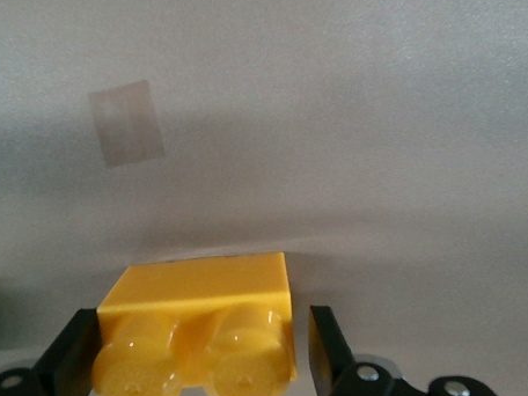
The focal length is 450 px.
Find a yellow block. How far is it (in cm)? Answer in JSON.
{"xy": [205, 322], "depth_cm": 14.2}
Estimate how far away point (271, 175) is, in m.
0.173
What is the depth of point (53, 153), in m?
0.175
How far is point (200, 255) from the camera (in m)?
0.179
